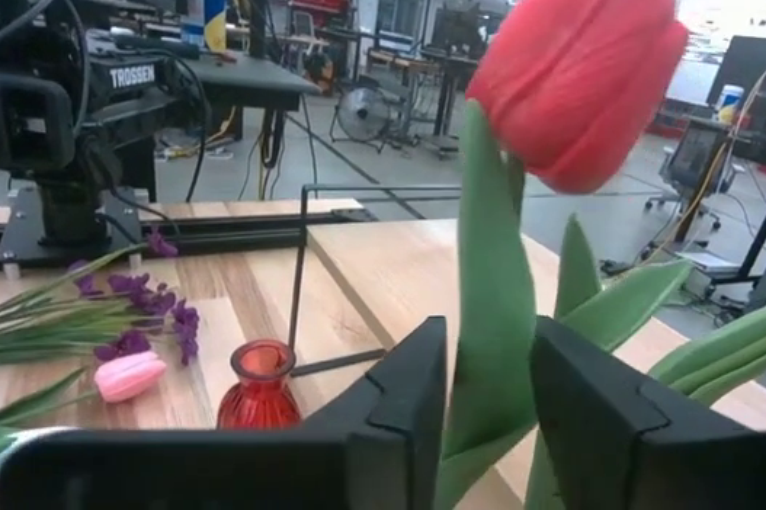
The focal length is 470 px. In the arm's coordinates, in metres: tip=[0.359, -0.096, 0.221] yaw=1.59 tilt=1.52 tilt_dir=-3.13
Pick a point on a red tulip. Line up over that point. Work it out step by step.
Red tulip: pixel (580, 76)
Going straight down, the gripper lands at: (488, 331)
Offset right in the image ≈ 0.001 m
Offset up in the image ≈ -0.003 m
Image right, in the arm's axes = (cos(yaw), sin(yaw)) = (cos(1.59), sin(1.59)) = (-0.019, 1.000)
Image up, in the arm's axes = (-sin(yaw), cos(yaw)) = (-1.000, -0.019)
Move = offset right * image right + offset up * image up = 0.001 * (-0.019, 1.000) + (-0.003) * (-1.000, -0.019) = (0.003, 0.001) m
New position = tip + move = (0.359, -0.096) + (0.003, 0.001) = (0.362, -0.095) m
Distance to move = sqrt(0.003^2 + 0.001^2) = 0.003 m
Already lined up (within 0.02 m)? 0.003 < 0.02, so yes
